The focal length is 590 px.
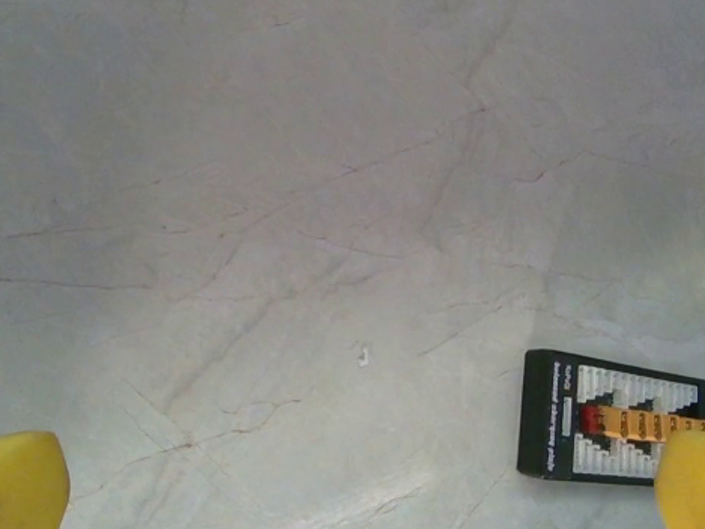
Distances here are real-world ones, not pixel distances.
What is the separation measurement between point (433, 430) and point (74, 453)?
0.540ft

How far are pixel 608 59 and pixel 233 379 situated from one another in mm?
326

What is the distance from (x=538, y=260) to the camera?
34.5 cm

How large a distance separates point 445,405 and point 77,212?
0.643ft

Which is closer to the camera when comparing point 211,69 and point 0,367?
point 0,367

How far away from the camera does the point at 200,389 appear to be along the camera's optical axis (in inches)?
9.87

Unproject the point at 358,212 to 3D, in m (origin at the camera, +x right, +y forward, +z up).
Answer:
(0.003, 0.294, 0.026)

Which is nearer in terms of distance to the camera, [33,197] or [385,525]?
[33,197]

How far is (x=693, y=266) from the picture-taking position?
412 millimetres

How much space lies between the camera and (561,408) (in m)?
0.316

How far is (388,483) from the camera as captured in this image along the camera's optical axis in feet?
0.938

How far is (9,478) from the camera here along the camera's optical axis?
0.081 metres

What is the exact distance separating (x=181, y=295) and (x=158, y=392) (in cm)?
4.1

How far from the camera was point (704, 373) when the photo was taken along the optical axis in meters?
0.404

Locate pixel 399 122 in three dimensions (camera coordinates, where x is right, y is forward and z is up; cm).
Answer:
(2.5, 31.1, 7.6)

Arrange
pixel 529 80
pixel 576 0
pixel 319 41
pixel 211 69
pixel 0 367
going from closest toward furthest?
pixel 0 367 < pixel 211 69 < pixel 319 41 < pixel 529 80 < pixel 576 0

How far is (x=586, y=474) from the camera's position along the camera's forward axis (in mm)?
321

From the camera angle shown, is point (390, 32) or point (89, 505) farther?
point (390, 32)

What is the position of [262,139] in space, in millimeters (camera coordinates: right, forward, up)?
(-42, 275, 59)

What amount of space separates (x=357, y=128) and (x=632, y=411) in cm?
22.4

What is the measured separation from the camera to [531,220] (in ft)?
1.135

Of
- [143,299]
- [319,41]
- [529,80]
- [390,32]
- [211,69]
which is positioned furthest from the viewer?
[529,80]

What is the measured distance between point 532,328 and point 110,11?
0.879ft
